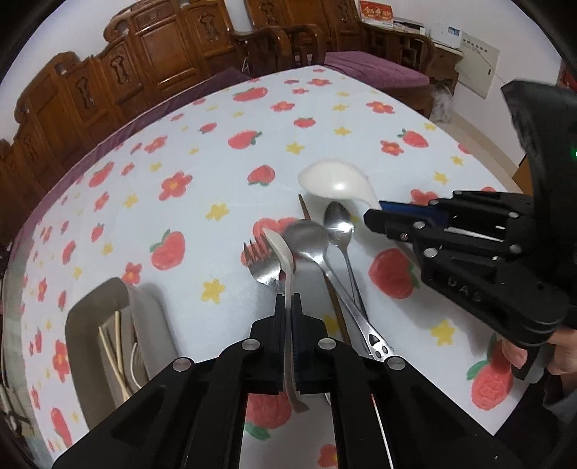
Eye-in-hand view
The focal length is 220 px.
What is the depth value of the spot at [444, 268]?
0.084 metres
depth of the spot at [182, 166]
0.298 metres
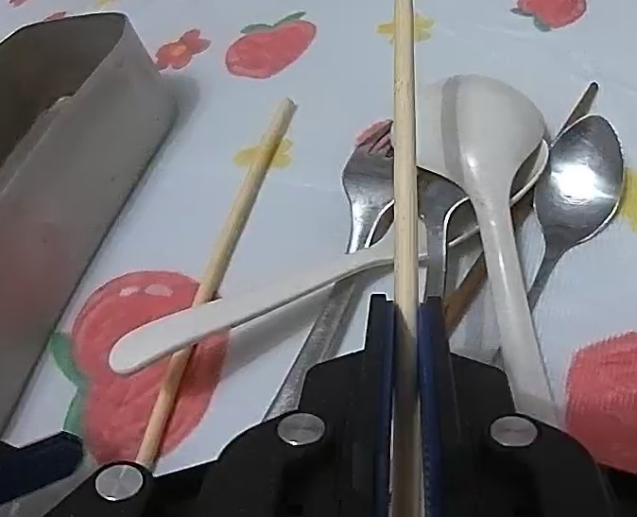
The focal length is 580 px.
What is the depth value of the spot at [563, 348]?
0.157 metres
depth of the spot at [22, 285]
0.207 metres
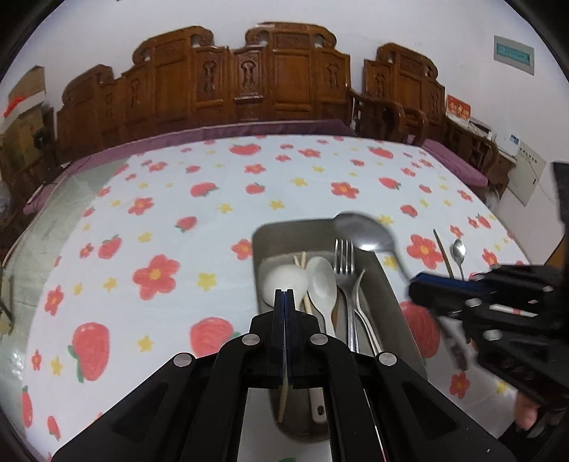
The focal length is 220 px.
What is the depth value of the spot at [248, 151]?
0.501 metres
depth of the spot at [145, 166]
0.467 metres
